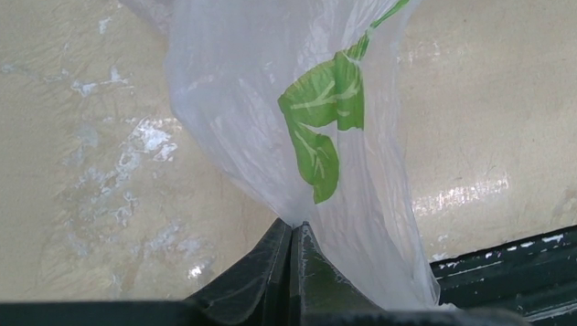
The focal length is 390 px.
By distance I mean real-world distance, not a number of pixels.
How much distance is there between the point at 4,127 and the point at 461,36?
353 mm

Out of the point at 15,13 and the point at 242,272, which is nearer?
the point at 242,272

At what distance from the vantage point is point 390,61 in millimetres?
299

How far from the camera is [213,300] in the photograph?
7.5 centimetres

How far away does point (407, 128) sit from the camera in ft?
1.00

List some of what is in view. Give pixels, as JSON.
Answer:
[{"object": "bag", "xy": [287, 50]}]

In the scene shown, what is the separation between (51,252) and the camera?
1.023ft

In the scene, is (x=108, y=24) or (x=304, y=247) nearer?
(x=304, y=247)

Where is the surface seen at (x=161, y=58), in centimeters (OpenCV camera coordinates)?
(-9.4, -7.8, 29.9)

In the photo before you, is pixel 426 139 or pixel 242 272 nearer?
pixel 242 272

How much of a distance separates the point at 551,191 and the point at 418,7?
0.19 meters

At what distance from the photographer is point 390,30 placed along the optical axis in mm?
296

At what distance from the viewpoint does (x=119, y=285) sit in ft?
1.03

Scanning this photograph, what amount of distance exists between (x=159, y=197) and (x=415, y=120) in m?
0.21

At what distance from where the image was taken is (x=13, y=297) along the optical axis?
1.034 feet

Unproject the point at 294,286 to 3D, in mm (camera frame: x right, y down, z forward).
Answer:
(2, 27, 86)

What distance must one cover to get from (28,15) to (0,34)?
0.080 feet

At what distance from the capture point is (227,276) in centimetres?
9.2
